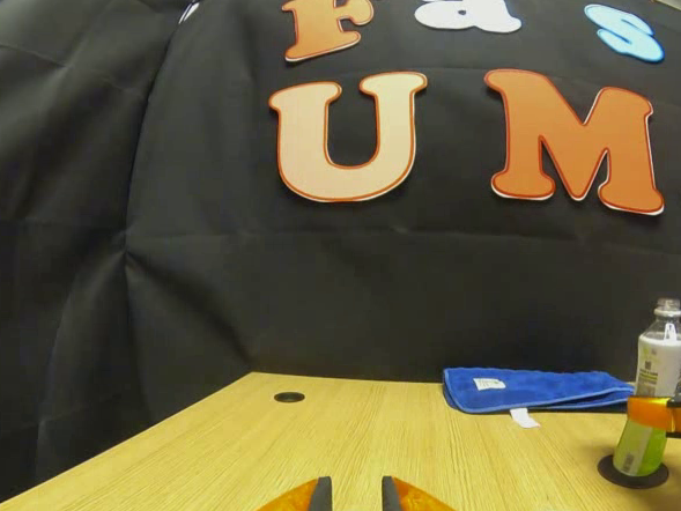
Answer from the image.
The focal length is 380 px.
Which is closer to the camera if you compare pixel column 135, row 110 and pixel column 639, row 241?
pixel column 639, row 241
Which is closer to the camera if you compare pixel column 198, row 475 and pixel column 89, row 202?
pixel column 198, row 475
Which is closer to the camera if you compare pixel column 79, row 178 and pixel column 562, row 405?
pixel column 562, row 405
What's the depth of pixel column 437, row 393 in this frame?
around 68.1 centimeters
